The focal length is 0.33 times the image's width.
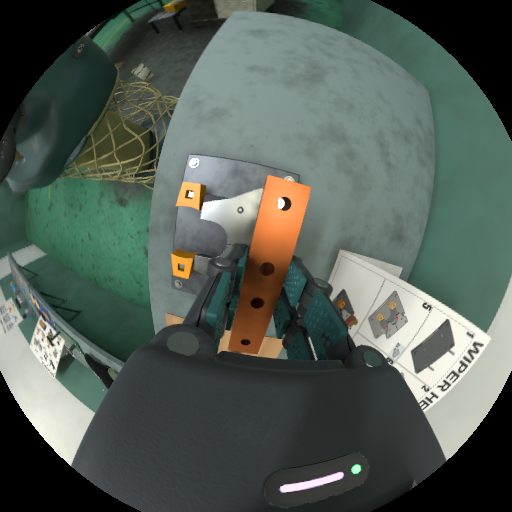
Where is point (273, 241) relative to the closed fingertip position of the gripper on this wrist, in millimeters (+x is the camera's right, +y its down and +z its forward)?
(8, -34, -13)

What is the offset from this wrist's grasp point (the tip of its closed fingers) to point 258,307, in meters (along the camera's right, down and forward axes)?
(-0.002, 0.018, 0.005)

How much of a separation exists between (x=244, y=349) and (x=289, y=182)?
0.491ft

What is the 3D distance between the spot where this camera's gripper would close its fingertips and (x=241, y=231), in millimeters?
99

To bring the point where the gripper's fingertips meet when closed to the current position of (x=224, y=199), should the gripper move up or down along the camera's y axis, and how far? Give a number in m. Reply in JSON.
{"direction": "up", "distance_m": 0.092}

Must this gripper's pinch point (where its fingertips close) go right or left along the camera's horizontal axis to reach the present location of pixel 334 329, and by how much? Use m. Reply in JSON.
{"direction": "right", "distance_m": 0.027}

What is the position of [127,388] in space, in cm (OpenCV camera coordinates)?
(-2.3, 2.3, 1.7)

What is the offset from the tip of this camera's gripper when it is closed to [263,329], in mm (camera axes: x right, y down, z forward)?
(2, 40, 11)

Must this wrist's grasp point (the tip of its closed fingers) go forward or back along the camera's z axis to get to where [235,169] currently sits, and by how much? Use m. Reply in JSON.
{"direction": "forward", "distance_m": 0.088}

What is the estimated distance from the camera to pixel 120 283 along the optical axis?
4.154 ft

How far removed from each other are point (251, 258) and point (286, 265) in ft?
0.083

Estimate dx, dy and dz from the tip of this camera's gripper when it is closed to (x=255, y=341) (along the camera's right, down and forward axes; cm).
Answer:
(-0.5, 5.5, 1.6)

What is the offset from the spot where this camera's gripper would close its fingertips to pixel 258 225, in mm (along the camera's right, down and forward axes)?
(-3, -44, -17)

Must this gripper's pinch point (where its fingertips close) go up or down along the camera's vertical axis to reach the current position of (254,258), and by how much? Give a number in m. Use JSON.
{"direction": "up", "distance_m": 0.022}

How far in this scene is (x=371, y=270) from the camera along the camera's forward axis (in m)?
0.215

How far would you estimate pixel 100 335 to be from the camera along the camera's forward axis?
2.678 ft

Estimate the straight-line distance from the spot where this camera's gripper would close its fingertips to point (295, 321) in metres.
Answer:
0.038

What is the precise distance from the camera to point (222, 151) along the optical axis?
22.3cm

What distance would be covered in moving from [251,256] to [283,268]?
0.97 inches

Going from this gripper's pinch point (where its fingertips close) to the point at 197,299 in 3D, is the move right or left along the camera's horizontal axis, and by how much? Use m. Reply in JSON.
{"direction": "left", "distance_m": 0.027}
